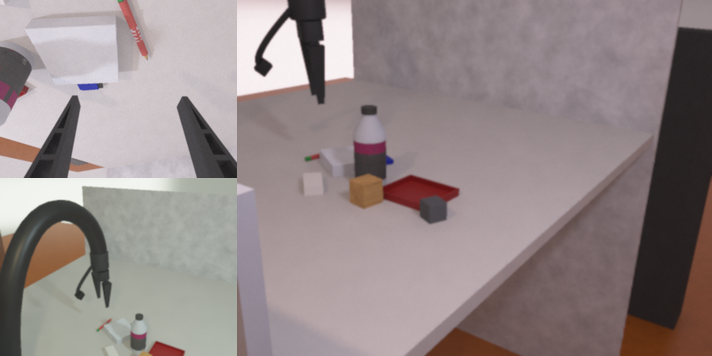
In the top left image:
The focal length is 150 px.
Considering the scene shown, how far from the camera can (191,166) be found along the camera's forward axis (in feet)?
2.249

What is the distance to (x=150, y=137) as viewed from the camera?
0.530m

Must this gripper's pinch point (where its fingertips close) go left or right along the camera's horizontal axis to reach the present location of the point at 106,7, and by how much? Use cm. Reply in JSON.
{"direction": "left", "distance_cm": 2.4}

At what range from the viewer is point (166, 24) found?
0.677ft

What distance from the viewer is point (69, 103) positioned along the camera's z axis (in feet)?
0.333

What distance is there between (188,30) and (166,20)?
0.039 meters

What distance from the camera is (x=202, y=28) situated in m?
0.212

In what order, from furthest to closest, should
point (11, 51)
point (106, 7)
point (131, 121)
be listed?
point (131, 121) → point (11, 51) → point (106, 7)

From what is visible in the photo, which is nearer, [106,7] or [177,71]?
[106,7]

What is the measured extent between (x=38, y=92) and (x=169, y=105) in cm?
30.8

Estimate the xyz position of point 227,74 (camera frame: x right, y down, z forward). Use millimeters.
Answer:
(214, -28, 286)

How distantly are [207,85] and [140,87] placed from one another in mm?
141

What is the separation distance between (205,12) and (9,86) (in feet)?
0.905

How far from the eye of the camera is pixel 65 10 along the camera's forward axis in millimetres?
189

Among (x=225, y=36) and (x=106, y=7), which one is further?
(x=225, y=36)

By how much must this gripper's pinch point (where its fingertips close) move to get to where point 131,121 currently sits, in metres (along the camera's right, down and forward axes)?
(0.029, 0.087, 0.319)

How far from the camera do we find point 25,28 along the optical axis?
0.594 ft

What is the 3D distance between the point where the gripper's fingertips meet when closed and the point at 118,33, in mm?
137

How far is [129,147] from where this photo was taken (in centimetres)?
61.7

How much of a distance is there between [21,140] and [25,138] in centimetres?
3.3

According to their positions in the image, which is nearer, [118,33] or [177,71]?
[118,33]

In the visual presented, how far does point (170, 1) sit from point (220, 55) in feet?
0.451

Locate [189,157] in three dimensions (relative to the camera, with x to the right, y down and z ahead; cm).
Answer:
(34.1, 33.2, 70.8)

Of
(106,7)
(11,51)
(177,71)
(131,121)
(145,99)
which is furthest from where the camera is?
(131,121)

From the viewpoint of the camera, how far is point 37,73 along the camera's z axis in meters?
0.273

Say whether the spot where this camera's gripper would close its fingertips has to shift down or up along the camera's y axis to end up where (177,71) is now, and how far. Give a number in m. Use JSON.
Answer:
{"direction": "up", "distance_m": 0.043}

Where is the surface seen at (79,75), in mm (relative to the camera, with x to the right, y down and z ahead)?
(-66, -22, 244)
